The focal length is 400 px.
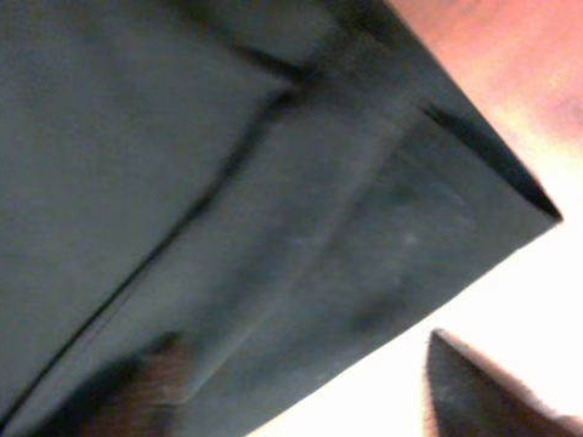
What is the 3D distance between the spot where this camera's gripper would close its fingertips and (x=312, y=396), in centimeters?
16.7

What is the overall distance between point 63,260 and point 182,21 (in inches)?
5.88

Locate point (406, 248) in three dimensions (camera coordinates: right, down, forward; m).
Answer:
(0.055, 0.014, 0.187)

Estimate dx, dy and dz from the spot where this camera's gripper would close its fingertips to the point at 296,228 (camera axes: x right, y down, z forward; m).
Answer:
(0.001, -0.029, 0.096)

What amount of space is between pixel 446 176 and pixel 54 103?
7.08 inches

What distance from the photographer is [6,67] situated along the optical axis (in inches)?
6.99

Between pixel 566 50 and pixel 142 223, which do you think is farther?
pixel 142 223

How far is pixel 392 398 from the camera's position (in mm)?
233

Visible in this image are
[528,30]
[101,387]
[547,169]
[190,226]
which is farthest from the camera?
[101,387]

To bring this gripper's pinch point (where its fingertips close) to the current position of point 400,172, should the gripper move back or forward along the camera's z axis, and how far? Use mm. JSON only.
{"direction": "forward", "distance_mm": 76}

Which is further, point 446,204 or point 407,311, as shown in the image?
point 407,311

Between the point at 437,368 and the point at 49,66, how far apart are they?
7.58 inches

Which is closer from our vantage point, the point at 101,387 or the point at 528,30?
the point at 528,30

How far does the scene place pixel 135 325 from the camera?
238 millimetres

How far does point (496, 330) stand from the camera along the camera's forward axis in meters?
0.200

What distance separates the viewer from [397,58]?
0.495ft

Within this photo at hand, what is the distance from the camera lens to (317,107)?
0.164 metres

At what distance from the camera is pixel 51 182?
0.663ft

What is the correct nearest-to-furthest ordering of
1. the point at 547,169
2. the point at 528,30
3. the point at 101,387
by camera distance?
the point at 528,30 → the point at 547,169 → the point at 101,387

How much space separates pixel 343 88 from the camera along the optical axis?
0.159 metres

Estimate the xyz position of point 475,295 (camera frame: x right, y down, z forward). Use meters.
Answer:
(0.092, 0.038, 0.193)

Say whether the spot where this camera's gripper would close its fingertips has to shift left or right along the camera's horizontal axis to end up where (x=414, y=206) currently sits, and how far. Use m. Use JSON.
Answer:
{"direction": "right", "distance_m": 0.054}

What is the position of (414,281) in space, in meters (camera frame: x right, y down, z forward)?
(0.061, 0.031, 0.194)

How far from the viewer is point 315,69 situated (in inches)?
6.20

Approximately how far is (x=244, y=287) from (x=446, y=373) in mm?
144

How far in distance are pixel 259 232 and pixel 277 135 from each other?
5.0 cm

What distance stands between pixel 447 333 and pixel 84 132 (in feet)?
0.679
